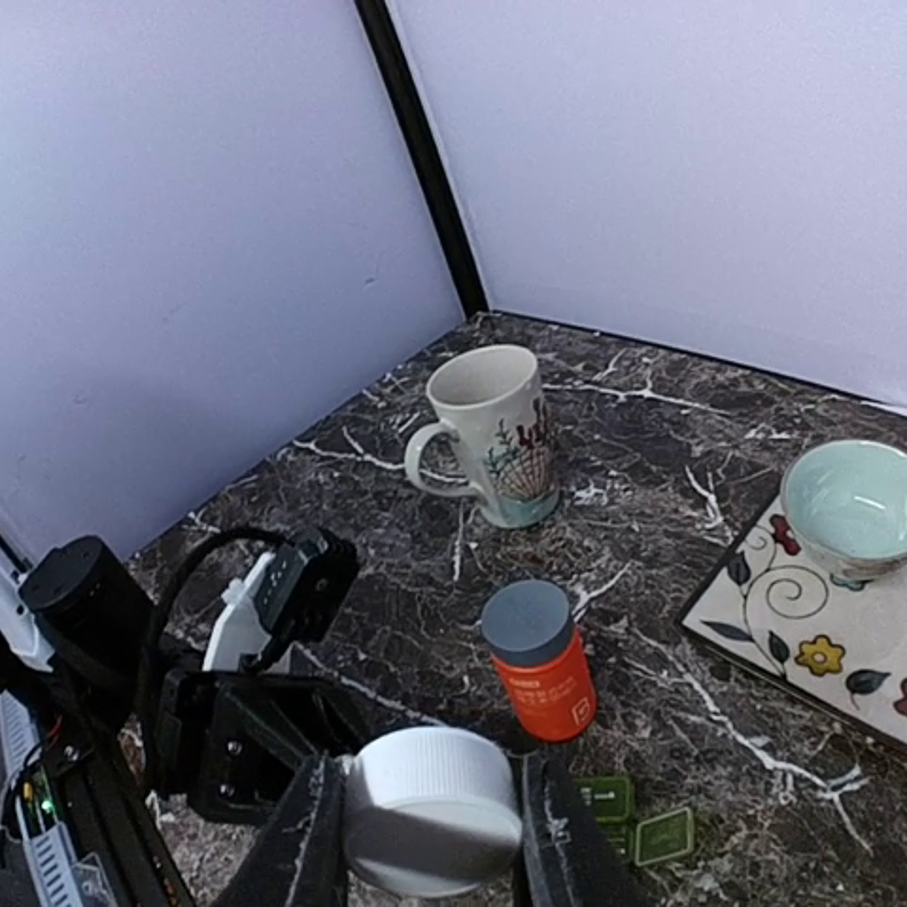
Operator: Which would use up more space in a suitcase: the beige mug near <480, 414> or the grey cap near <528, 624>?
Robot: the beige mug
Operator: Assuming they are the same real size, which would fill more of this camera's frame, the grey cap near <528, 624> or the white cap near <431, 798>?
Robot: the white cap
